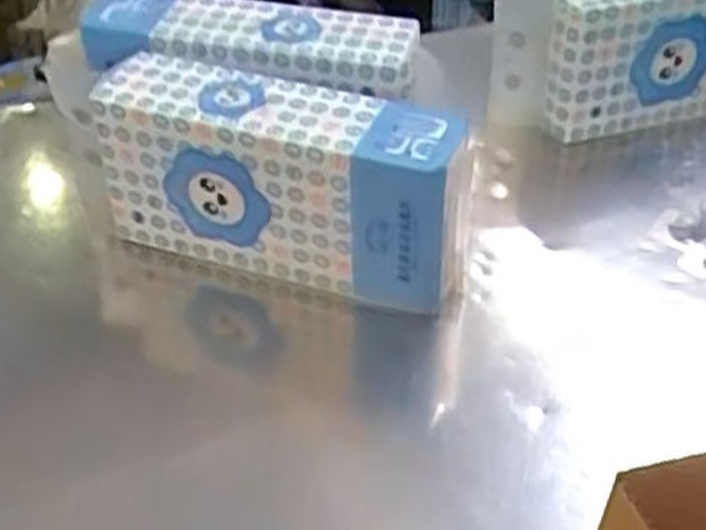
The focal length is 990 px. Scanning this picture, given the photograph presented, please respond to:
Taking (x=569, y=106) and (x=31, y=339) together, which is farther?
(x=31, y=339)

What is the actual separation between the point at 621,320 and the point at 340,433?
0.328 m

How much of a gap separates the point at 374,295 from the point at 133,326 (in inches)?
12.73

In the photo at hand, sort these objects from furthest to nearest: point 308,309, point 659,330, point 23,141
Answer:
point 23,141 > point 659,330 > point 308,309

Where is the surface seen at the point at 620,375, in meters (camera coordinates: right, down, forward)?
(0.311, 0.129, 1.147)

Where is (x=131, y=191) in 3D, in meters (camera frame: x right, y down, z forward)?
(-0.202, -0.067, 0.910)

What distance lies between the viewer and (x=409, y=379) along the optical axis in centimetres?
88.6

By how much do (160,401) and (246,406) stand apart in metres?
0.107

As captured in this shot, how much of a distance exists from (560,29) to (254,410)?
0.515 meters

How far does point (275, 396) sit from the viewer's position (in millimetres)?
1024

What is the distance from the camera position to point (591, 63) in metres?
0.997

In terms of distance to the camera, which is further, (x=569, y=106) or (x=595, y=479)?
(x=595, y=479)

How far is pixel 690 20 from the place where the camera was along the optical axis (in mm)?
1099

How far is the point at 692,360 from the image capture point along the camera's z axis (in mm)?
1026

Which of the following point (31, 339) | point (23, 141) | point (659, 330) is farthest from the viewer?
point (23, 141)

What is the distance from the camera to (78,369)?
113.2 centimetres

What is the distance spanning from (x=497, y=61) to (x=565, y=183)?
0.498 ft

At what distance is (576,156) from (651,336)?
20.6 cm

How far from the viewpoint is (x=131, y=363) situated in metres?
1.097

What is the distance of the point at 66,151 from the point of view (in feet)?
4.322

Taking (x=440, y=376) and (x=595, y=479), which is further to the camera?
(x=595, y=479)

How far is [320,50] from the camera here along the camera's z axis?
916mm

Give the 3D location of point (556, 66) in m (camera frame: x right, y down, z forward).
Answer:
(0.211, -0.205, 1.019)
